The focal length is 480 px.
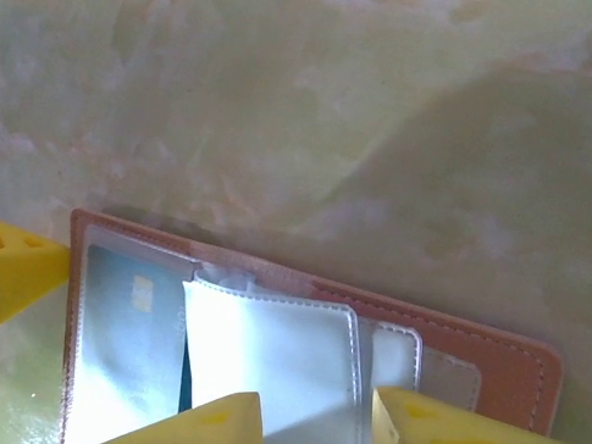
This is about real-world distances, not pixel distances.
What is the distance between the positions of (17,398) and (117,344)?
0.087 metres

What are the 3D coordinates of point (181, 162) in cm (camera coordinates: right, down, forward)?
(-3.6, -1.9, 15.2)

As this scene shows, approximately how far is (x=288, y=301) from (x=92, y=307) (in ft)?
0.291

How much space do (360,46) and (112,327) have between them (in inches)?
4.95

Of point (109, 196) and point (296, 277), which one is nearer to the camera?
point (296, 277)

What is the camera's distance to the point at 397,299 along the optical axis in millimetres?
114

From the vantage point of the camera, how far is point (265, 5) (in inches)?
5.18

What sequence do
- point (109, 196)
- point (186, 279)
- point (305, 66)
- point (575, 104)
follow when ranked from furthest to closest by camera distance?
point (109, 196) > point (186, 279) > point (305, 66) > point (575, 104)

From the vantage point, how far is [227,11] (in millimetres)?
139

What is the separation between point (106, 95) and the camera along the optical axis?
17.0cm

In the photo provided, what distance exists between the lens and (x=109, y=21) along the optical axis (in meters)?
0.168

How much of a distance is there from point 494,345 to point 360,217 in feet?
0.140

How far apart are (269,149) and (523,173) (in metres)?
0.066

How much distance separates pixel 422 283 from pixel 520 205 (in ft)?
0.092

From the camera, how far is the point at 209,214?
14.6 centimetres

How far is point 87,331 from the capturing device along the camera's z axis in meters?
0.178

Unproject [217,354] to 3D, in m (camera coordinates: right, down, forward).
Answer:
(-0.022, 0.038, 0.137)

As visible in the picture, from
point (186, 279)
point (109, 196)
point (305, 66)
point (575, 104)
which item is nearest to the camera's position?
point (575, 104)

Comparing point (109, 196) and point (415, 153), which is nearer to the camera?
point (415, 153)

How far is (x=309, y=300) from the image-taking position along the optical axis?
125 millimetres

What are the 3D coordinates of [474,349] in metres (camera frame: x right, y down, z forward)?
(0.040, 0.028, 0.104)

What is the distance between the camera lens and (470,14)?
0.102m
